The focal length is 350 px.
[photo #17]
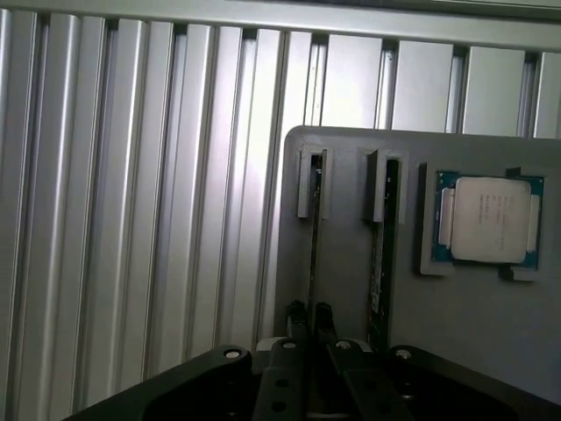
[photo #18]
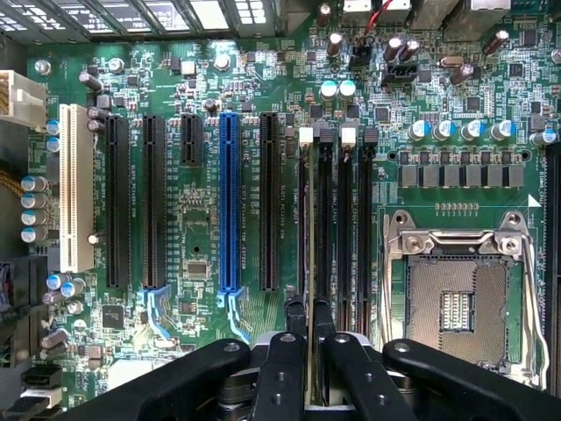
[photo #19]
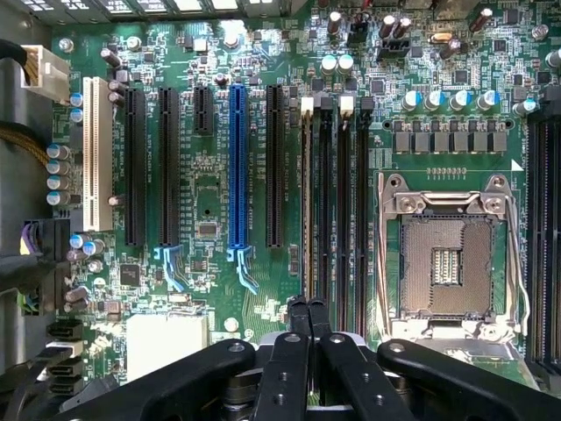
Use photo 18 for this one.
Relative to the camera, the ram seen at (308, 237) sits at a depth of 0.18 metres.
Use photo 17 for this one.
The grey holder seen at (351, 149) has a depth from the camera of 0.18 metres.
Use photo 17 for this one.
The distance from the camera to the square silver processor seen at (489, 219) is 0.17 metres.
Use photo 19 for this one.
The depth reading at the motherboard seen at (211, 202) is 0.20 metres.
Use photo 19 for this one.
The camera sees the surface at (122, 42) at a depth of 0.20 metres.
